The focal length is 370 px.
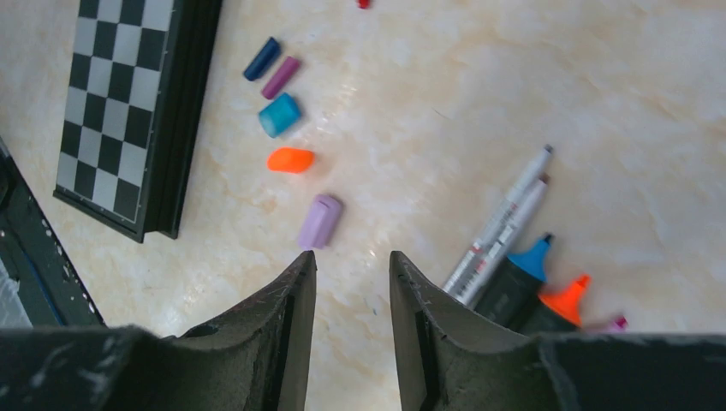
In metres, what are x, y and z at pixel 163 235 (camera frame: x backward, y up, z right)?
(-0.389, -0.028, -0.211)

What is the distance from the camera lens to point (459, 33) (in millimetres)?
255

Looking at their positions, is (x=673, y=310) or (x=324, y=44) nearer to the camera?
(x=673, y=310)

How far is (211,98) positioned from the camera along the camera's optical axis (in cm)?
35.4

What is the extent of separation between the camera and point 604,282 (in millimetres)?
223

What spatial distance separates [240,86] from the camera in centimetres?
33.9

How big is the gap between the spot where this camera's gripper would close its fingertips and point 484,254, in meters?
0.127

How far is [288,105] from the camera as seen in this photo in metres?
0.301

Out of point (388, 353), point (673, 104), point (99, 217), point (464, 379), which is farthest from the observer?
point (99, 217)

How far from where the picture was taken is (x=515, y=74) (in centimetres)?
24.1

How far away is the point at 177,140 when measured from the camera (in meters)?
0.348

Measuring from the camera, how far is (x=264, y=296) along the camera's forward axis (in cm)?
9.7

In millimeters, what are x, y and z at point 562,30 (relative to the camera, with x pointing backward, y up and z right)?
(-228, 111, 124)

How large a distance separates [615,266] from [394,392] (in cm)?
17.8

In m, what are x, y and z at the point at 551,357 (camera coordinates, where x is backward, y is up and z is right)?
(-0.033, -0.014, 0.017)

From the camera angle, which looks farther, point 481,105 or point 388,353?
point 388,353

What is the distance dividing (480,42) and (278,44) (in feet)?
0.555

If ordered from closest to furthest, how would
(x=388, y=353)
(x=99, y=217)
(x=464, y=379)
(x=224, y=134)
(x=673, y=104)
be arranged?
(x=464, y=379), (x=673, y=104), (x=388, y=353), (x=224, y=134), (x=99, y=217)

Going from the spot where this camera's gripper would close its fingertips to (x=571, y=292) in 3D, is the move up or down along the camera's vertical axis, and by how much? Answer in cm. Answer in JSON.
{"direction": "down", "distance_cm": 3.0}

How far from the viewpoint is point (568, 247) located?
231 mm

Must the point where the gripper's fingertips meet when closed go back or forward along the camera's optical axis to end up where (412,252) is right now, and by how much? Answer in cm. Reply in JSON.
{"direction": "forward", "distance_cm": 12.5}

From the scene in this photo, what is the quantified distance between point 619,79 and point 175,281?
414 millimetres

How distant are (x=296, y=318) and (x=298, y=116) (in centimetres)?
23.6

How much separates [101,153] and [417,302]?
1.306 feet

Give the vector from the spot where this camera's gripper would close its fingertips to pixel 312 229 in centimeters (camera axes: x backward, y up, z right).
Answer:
(-14.2, 0.4, -3.6)

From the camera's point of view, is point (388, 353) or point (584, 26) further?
point (388, 353)

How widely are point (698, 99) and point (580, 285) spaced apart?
121mm
